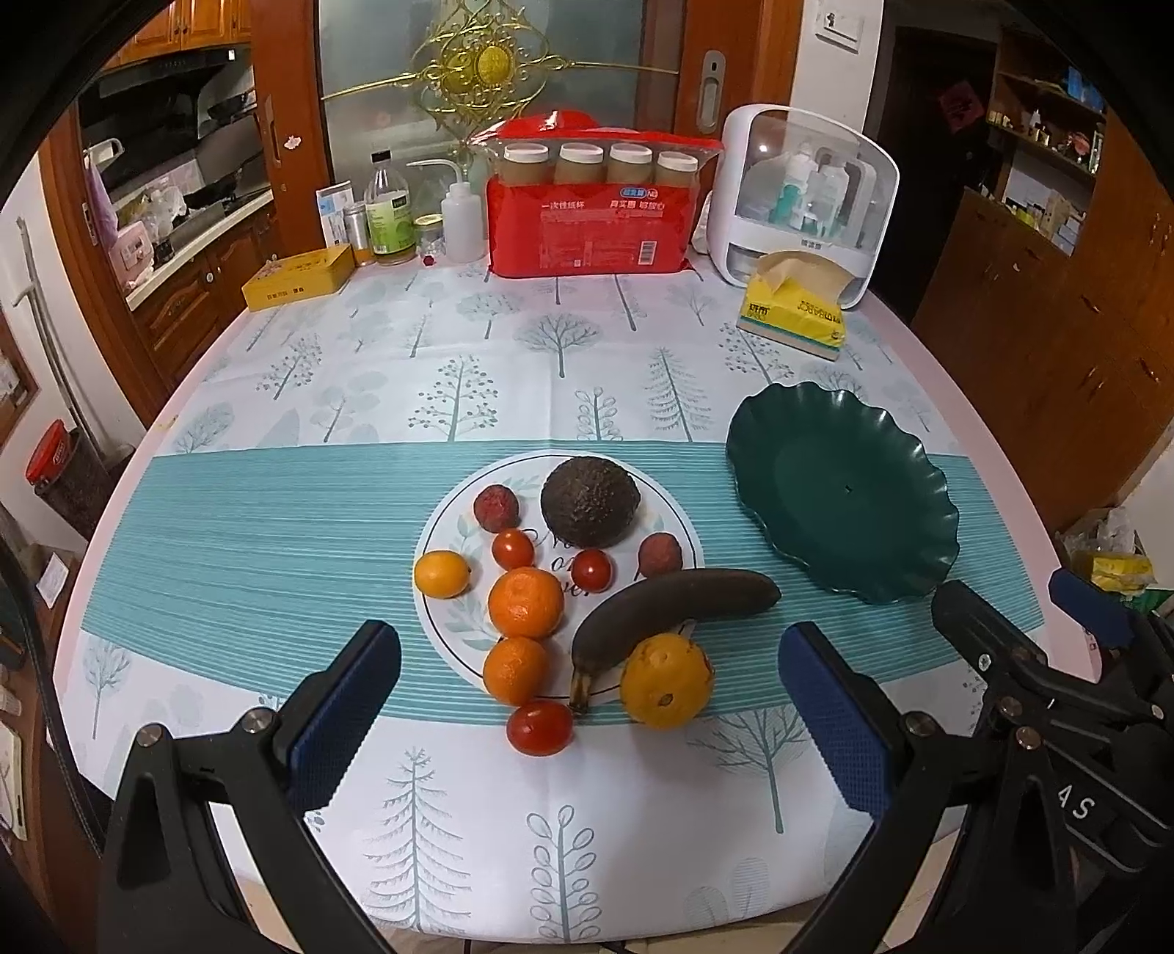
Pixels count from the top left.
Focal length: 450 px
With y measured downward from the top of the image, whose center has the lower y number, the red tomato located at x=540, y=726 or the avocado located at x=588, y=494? the avocado
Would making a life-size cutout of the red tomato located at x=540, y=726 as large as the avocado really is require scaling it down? no
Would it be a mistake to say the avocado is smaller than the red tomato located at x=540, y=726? yes
